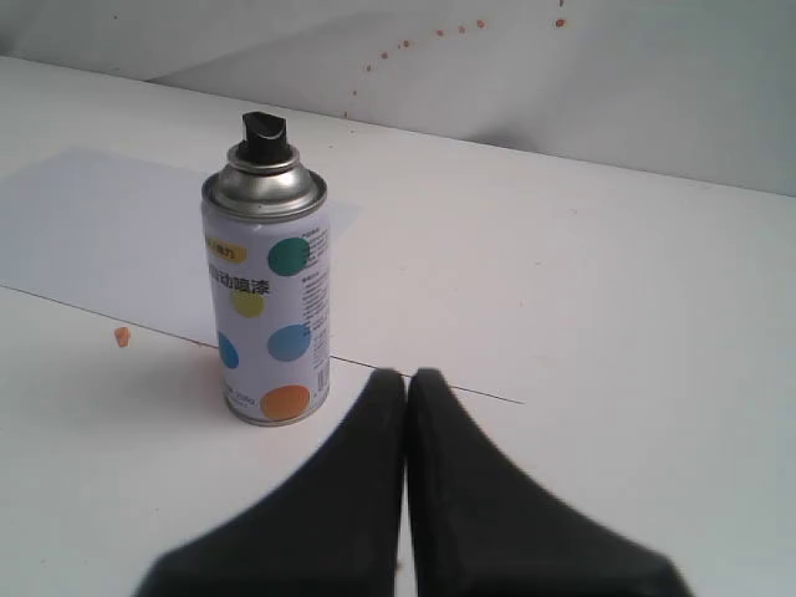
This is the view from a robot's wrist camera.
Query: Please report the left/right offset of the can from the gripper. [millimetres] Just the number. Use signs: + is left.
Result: +62
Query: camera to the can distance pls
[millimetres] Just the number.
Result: 294
